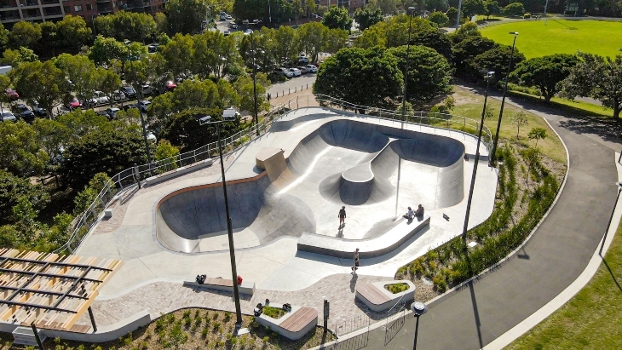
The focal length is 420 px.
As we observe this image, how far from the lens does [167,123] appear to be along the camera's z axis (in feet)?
143

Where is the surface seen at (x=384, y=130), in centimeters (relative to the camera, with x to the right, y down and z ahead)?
(704, -423, 4025)

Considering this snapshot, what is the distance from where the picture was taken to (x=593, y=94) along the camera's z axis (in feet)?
144

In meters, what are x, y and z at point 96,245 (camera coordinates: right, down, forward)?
(-12.08, 3.99, 23.77)

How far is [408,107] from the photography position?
155 feet

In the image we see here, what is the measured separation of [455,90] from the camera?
63594 millimetres

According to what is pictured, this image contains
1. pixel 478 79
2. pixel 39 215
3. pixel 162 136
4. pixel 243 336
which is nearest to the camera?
pixel 243 336

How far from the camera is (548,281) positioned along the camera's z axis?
2175 cm

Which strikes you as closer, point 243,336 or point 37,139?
point 243,336

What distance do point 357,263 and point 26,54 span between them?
7146 cm

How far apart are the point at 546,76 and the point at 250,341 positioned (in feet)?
164

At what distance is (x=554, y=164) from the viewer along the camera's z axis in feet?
113

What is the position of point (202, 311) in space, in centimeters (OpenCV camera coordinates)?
(-499, 626, 1936)

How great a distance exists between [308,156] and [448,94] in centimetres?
3292

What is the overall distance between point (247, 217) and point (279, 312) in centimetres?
1239

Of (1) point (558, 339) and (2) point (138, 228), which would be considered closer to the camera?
(1) point (558, 339)

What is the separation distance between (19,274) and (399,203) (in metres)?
23.6

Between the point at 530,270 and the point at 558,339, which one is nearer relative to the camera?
the point at 558,339

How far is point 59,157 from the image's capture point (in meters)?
39.9

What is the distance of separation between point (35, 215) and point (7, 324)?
12.3 m

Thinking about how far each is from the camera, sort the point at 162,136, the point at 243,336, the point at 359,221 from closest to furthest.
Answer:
the point at 243,336
the point at 359,221
the point at 162,136

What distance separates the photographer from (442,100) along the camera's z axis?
60062 millimetres

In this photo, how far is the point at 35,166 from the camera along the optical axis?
36.5 metres
